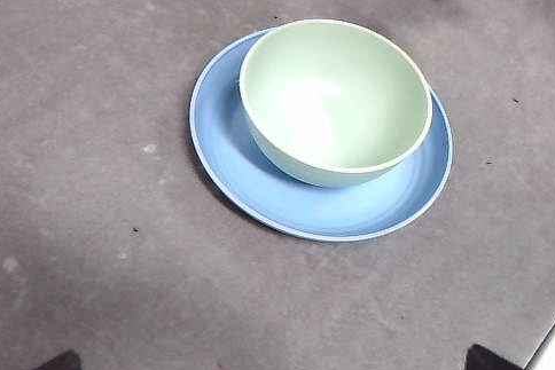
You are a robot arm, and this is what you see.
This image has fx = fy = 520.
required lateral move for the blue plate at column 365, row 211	right
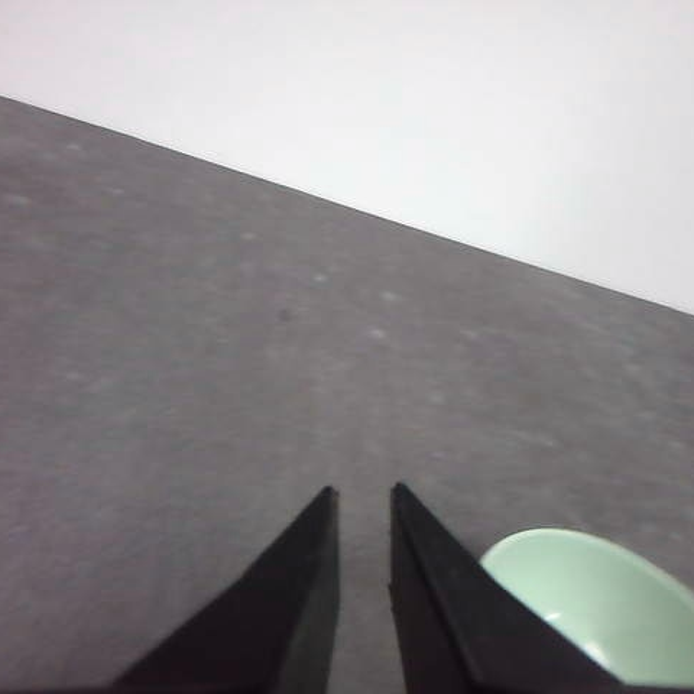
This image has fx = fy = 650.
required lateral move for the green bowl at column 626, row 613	right
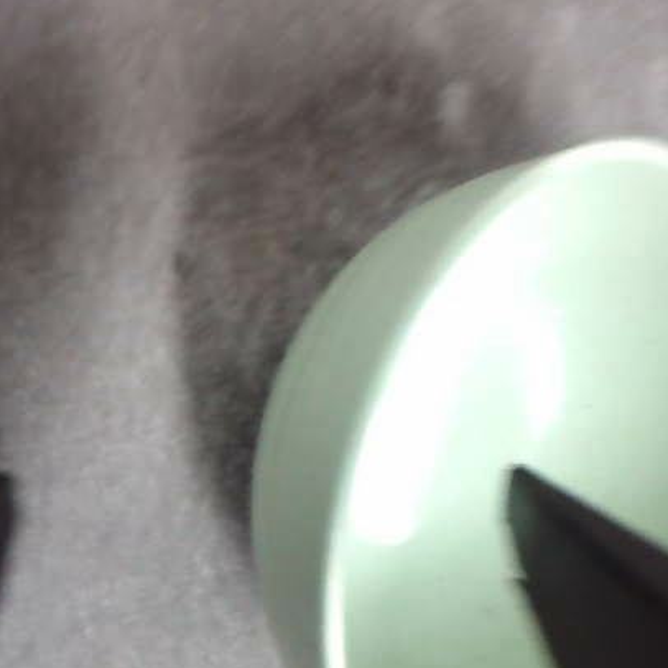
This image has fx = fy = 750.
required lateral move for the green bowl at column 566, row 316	right
